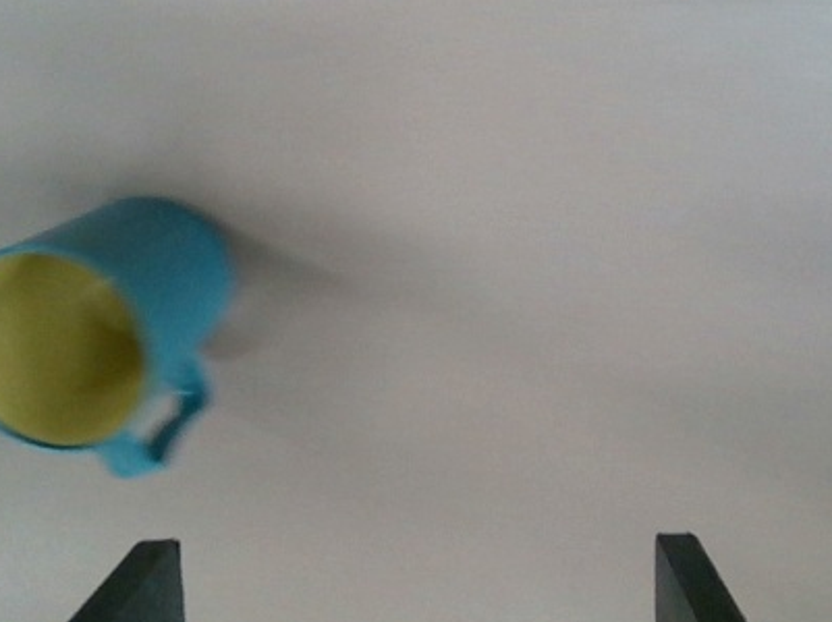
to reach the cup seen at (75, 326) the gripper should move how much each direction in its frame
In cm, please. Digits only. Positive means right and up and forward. [-16.0, +0.9, +18.6]
